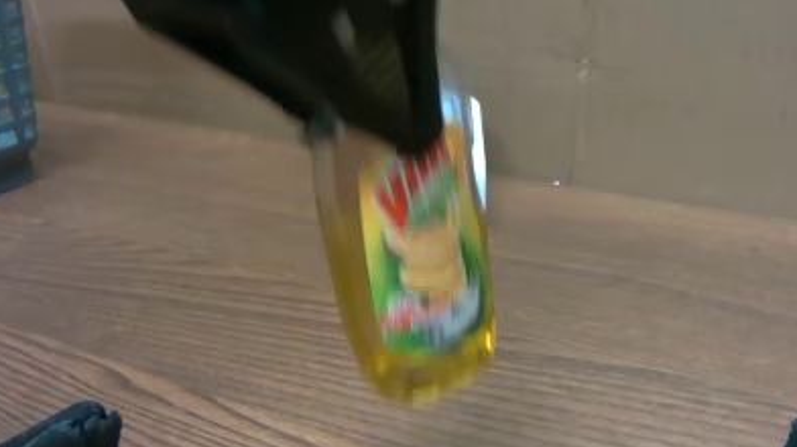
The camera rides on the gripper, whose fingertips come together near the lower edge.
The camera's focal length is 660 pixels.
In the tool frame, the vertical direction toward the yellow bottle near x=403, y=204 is down.
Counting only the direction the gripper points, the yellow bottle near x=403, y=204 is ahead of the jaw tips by 13.4 centimetres.
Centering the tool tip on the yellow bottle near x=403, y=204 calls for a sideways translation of 2.4 centimetres left.
